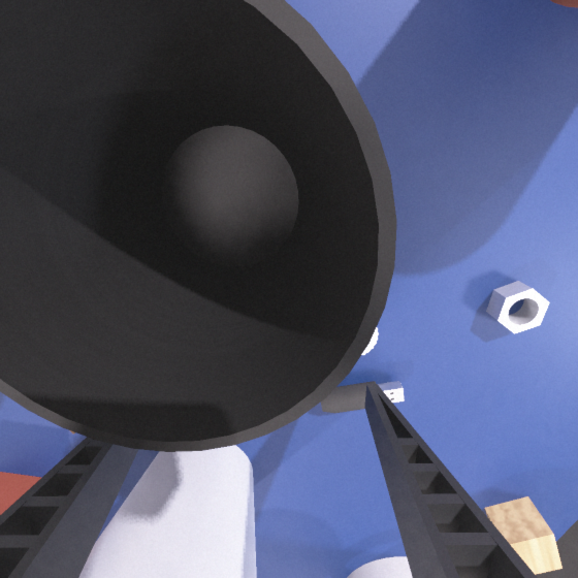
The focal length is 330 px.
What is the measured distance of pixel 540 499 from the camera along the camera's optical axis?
8.01 inches

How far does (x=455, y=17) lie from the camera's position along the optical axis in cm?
11.9

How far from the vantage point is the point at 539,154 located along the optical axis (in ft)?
0.44

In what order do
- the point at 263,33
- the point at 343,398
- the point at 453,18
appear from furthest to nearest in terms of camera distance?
the point at 343,398 > the point at 453,18 > the point at 263,33

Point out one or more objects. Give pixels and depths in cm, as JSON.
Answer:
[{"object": "nut", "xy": [526, 311], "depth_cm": 15.4}, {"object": "plug", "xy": [356, 396], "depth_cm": 16.5}, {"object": "cup", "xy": [183, 219], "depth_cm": 14.3}, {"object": "block", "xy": [526, 534], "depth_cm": 18.7}]

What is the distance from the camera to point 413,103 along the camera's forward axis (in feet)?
0.42

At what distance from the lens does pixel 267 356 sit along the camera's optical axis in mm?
90

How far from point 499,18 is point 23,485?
0.33 metres

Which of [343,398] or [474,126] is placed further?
[343,398]

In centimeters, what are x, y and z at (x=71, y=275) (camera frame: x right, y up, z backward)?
(-6.0, 0.4, -9.3)

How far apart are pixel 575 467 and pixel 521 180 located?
0.566ft

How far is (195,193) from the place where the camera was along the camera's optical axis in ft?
0.46

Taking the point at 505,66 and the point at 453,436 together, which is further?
the point at 453,436

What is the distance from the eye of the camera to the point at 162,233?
0.450 ft

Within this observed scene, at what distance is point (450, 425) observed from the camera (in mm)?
185

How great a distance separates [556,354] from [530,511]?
0.10 meters

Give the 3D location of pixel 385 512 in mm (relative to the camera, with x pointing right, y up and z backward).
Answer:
(61, -141, -211)

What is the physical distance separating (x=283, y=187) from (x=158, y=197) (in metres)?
0.05
